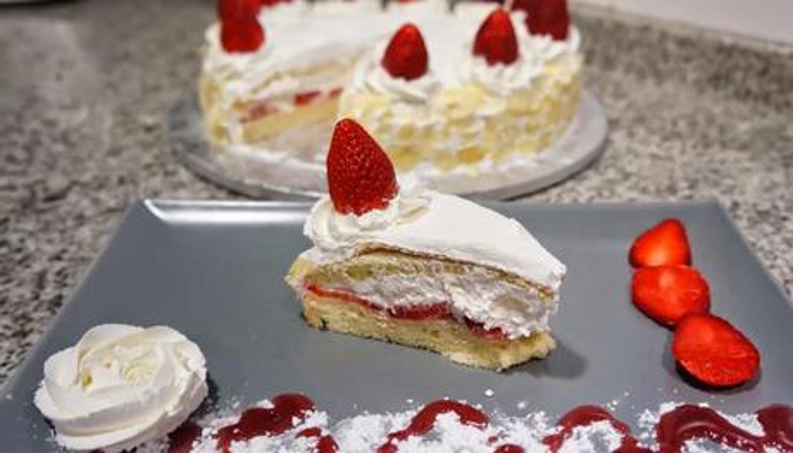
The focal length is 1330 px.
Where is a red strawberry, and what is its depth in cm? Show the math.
Pixel: (359, 171)
Edges: (343, 119), (369, 209)
Size in pixels = sqrt((369 - 343)^2 + (209 - 119)^2) = 94 px
True size ≈ 4.5 cm
Depth = focal length * true size / size in pixels = 1330 * 4.5 / 94 = 63.7 cm
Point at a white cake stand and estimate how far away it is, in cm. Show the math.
Pixel: (311, 145)
Edges: (176, 155), (593, 159)
Size in pixels = sqrt((593 - 176)^2 + (159 - 155)^2) = 417 px
True size ≈ 26.2 cm
Depth = focal length * true size / size in pixels = 1330 * 26.2 / 417 = 83.6 cm
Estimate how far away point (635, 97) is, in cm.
97.6
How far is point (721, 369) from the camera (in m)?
0.617
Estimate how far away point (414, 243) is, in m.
0.642
